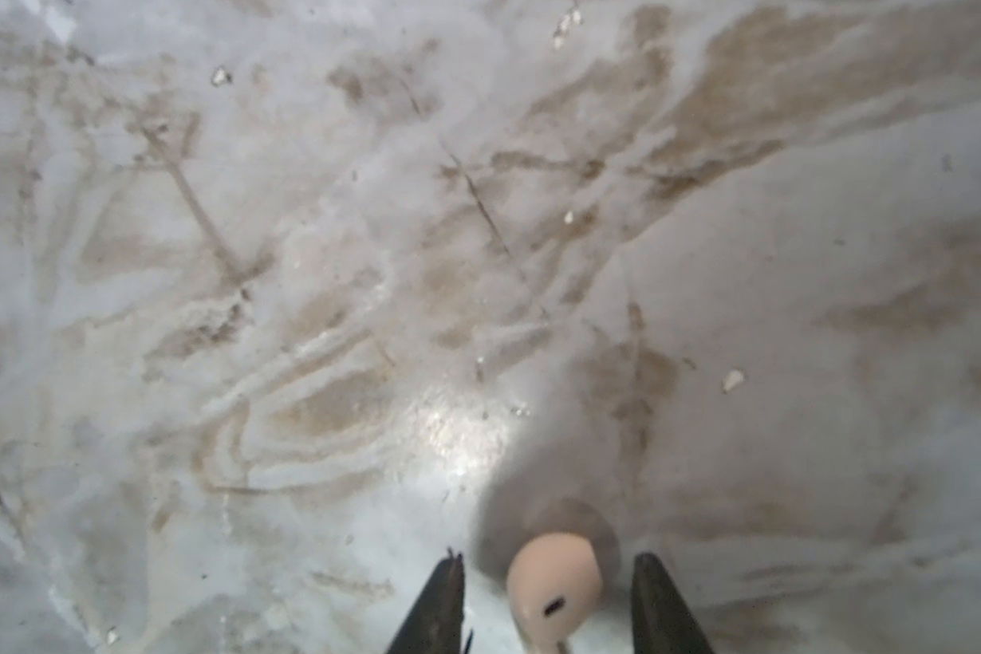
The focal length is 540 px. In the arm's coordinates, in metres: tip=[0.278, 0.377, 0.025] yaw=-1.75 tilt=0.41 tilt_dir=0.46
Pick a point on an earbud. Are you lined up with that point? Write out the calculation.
Earbud: at (553, 573)
Where the gripper would land: (543, 587)
Error right in the picture ≈ 0.002 m
Error up in the picture ≈ 0.003 m
Picture right, in the arm's axes = (cos(yaw), sin(yaw)) = (cos(-1.75), sin(-1.75)) = (-0.178, -0.984)
Picture up, in the arm's axes = (-sin(yaw), cos(yaw)) = (0.984, -0.178)
Move = error right * picture right + error up * picture up = 0.002 * (-0.178, -0.984) + 0.003 * (0.984, -0.178) = (0.003, -0.003) m
Target = tip + move = (0.278, 0.377) + (0.003, -0.003) = (0.281, 0.374) m
Length of the move = sqrt(0.003^2 + (-0.003)^2) = 0.004 m
Lined up (within 0.02 m)? 0.004 < 0.02, so yes
